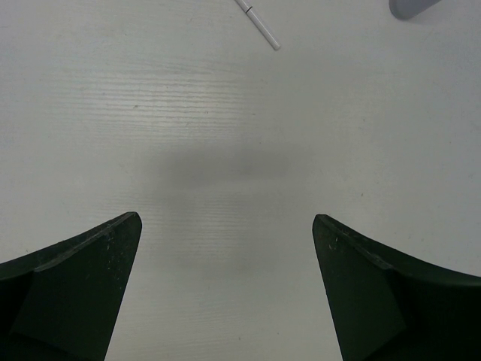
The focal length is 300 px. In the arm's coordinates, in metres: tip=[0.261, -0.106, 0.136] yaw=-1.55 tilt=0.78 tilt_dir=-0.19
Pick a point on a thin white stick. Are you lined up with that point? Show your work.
Thin white stick: pixel (249, 14)
Spot straight below the gripper: (205, 187)
Error right in the picture ≈ 0.038 m
Error up in the picture ≈ 0.149 m
Picture right, in the arm's axes = (cos(yaw), sin(yaw)) = (cos(-1.55), sin(-1.55)) = (0.021, -1.000)
Picture up, in the arm's axes = (-sin(yaw), cos(yaw)) = (1.000, 0.021)
Move = error right × picture right + error up × picture up = 0.038 × (0.021, -1.000) + 0.149 × (1.000, 0.021) = (0.150, -0.035) m
Goal = tip + move = (0.261, -0.106) + (0.150, -0.035) = (0.411, -0.141) m
Distance to move = √(0.150² + (-0.035)²) = 0.154 m
Lined up (within 0.02 m)? 0.154 ≥ 0.02, so no
